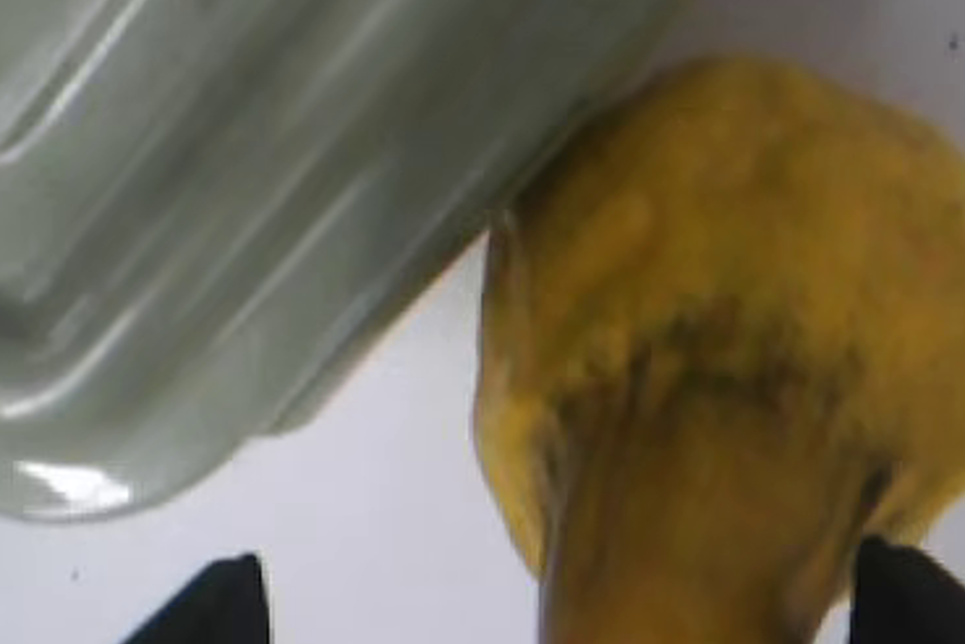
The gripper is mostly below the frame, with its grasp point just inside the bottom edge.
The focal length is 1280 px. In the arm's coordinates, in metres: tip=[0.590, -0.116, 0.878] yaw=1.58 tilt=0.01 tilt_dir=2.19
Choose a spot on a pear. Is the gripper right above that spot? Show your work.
Pear: at (751, 393)
Where the gripper would land: (561, 641)
Offset right in the picture ~ 0.019 m
Offset up in the picture ~ 0.020 m
Picture right, in the arm's axes = (cos(yaw), sin(yaw)) = (cos(1.58), sin(1.58)) = (-0.009, 1.000)
Picture up, in the arm's axes = (-sin(yaw), cos(yaw)) = (-1.000, -0.009)
Move = offset right * picture right + offset up * picture up = 0.019 * (-0.009, 1.000) + 0.020 * (-1.000, -0.009) = (-0.020, 0.019) m
Target = tip + move = (0.590, -0.116) + (-0.020, 0.019) = (0.570, -0.097) m
Length of the move = sqrt((-0.020)**2 + 0.019**2) = 0.028 m
Lined up (within 0.02 m)? 0.028 >= 0.02, so no
